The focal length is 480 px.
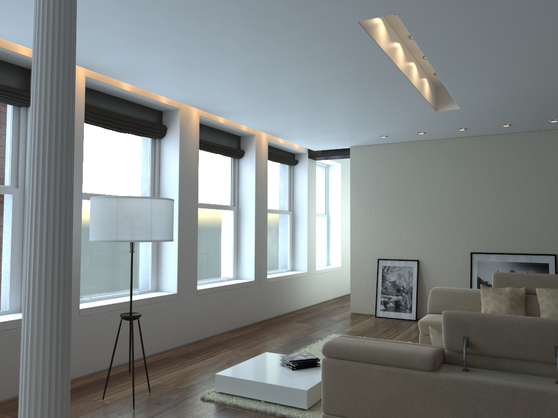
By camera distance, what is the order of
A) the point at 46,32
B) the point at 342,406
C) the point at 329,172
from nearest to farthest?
the point at 46,32 < the point at 342,406 < the point at 329,172

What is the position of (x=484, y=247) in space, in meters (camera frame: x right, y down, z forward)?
(3.23, 0.60, 7.60)

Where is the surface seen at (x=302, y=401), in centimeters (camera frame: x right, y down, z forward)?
(19, 154, 386)

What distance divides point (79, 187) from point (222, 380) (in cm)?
233

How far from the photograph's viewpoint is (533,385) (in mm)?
2719

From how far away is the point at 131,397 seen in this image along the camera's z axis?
4208mm

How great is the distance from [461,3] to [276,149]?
582 cm

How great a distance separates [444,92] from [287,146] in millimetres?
3299

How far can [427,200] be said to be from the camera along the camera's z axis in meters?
8.05

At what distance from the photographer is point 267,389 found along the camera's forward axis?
4.02 m

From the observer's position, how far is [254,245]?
7.67m

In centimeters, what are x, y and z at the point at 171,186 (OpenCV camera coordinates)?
(-136, -29, 614)

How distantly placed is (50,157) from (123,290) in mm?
4135

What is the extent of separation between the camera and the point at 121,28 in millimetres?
3690

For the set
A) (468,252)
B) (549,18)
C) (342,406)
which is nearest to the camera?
(342,406)

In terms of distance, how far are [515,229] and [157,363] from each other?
5.55 m

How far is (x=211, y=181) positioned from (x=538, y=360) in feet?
17.4

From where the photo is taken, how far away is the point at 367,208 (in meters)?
8.55

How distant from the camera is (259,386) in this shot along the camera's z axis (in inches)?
160

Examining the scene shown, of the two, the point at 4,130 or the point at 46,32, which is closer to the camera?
the point at 46,32

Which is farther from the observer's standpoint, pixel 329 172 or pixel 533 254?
pixel 329 172

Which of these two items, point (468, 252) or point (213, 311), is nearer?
point (213, 311)

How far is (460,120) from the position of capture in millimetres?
6672
